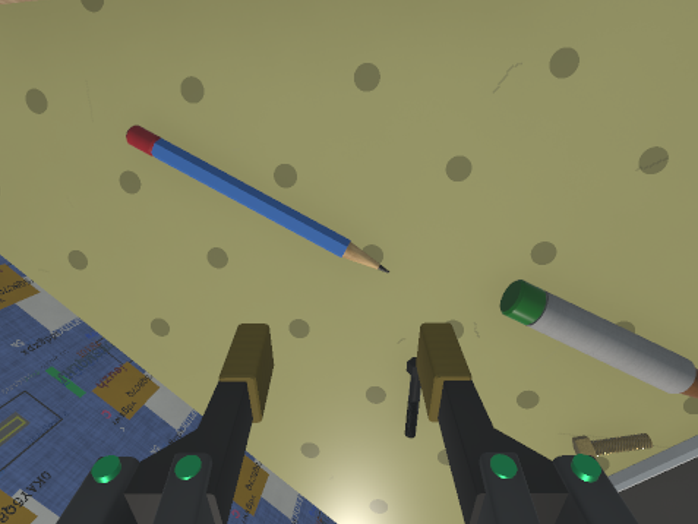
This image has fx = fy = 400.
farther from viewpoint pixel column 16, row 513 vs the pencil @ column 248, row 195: pixel column 16, row 513
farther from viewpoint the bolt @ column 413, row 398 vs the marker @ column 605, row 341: the bolt
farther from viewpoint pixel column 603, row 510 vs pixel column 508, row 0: pixel column 508, row 0
